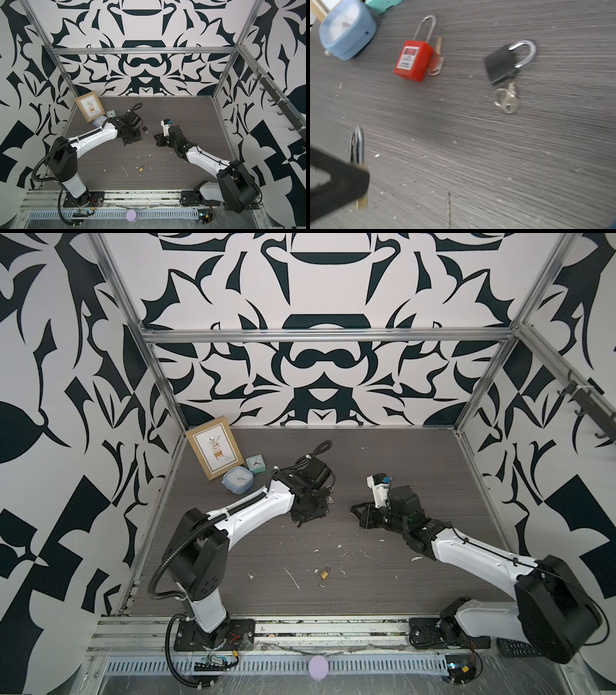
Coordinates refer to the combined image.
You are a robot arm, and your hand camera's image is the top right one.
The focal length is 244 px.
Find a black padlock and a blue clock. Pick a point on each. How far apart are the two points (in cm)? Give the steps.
Black padlock: at (505, 61), depth ≈ 24.0 cm
Blue clock: at (348, 30), depth ≈ 39.0 cm
Gap in the image plane ≈ 23.0 cm
Depth gap = 39.0 - 24.0 = 15.0 cm
Straight-line distance = sqrt(gap in the image plane^2 + depth gap^2) = sqrt(23.0^2 + 15.0^2) = 27.5 cm
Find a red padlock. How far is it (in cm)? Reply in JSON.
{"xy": [414, 59], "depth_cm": 30.5}
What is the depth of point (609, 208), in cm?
16.7
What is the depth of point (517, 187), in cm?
20.6
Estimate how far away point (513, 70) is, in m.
0.233
